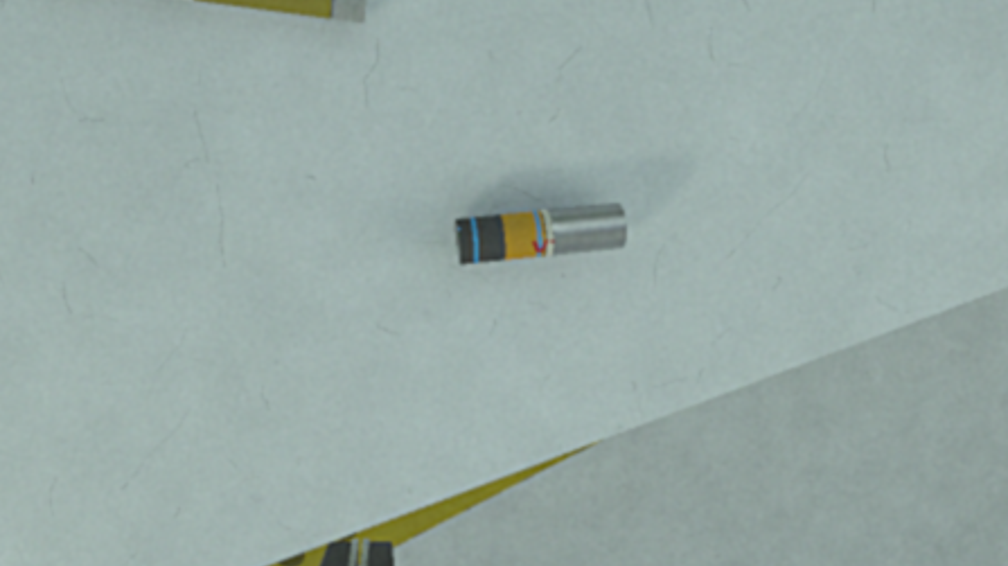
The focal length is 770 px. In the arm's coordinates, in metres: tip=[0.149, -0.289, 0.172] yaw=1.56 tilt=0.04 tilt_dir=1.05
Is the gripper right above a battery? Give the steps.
Battery: pixel (540, 233)
Where the gripper would land: (373, 327)
Error right in the image ≈ 0.064 m
Error up in the image ≈ 0.043 m
Image right, in the arm's axes = (cos(yaw), sin(yaw)) = (cos(1.56), sin(1.56)) = (0.011, 1.000)
Image up, in the arm's axes = (-sin(yaw), cos(yaw)) = (-1.000, 0.011)
Move = error right × image right + error up × image up = 0.064 × (0.011, 1.000) + 0.043 × (-1.000, 0.011) = (-0.042, 0.064) m
Target = tip + move = (0.149, -0.289) + (-0.042, 0.064) = (0.107, -0.225) m
Distance to move = √((-0.042)² + 0.064²) = 0.077 m
Lined up (within 0.02 m)? 0.077 ≥ 0.02, so no
